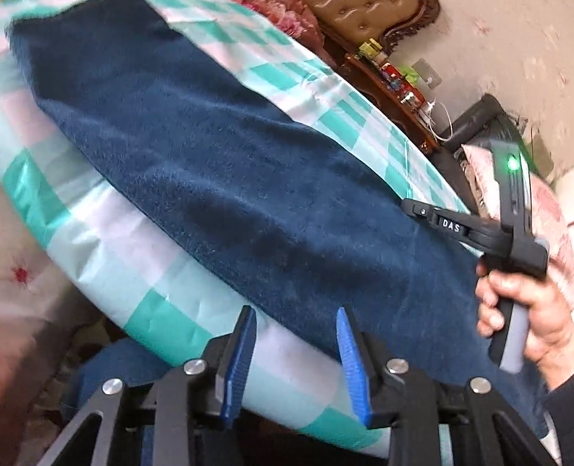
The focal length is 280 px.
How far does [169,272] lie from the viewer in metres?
0.127

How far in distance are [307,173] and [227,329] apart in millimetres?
143

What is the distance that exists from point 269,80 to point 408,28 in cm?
130.8

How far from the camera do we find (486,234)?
0.184 metres

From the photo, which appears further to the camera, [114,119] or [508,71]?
[508,71]

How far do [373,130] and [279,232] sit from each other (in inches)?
14.21

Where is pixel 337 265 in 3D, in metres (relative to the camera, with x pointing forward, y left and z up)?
(0.185, -0.034, -0.022)

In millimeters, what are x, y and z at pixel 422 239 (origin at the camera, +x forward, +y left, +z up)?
(285, -149, -6)

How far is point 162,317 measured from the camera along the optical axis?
11.7 cm

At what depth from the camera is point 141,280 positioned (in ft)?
0.386

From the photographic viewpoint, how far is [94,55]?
0.495ft

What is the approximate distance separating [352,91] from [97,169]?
53.4 cm

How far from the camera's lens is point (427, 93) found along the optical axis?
1.298 m

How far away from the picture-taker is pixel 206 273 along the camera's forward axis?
0.454 feet

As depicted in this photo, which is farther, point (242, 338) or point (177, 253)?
point (177, 253)

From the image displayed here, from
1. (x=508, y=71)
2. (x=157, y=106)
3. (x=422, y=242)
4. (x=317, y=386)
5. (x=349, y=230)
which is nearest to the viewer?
(x=317, y=386)

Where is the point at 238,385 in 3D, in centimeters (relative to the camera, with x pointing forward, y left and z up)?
(7.4, 1.5, -4.5)

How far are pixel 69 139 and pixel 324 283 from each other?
18.2 centimetres

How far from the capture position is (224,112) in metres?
0.202

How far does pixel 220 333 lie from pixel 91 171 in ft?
0.370

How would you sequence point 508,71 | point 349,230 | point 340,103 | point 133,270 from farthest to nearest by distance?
1. point 508,71
2. point 340,103
3. point 349,230
4. point 133,270

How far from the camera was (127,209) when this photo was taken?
0.424 ft

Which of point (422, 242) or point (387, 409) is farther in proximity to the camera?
point (422, 242)
